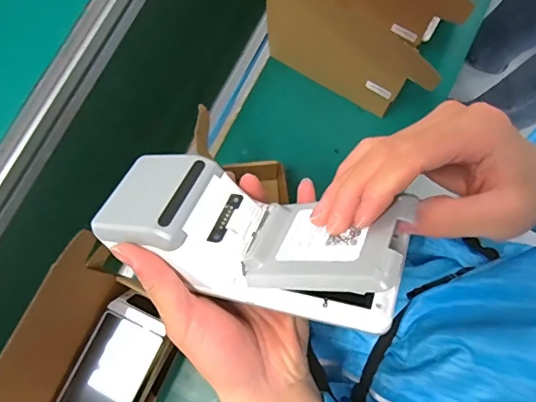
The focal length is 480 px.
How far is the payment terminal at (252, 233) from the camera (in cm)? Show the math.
Endpoints: (103, 204), (403, 268)
Physical size ≈ 20.0 cm
Size in the image = √((403 - 103)² + (268 - 204)²) = 307 px
Distance = focal length × physical size / size in the image = 480 × 20.0 / 307 = 31.3 cm
